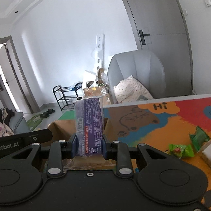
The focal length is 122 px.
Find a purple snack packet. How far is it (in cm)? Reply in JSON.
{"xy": [89, 125], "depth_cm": 14.0}
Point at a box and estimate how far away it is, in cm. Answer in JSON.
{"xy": [60, 130], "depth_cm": 31.5}
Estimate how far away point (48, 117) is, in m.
2.349
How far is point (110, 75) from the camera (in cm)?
96.7
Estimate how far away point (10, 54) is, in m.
2.221
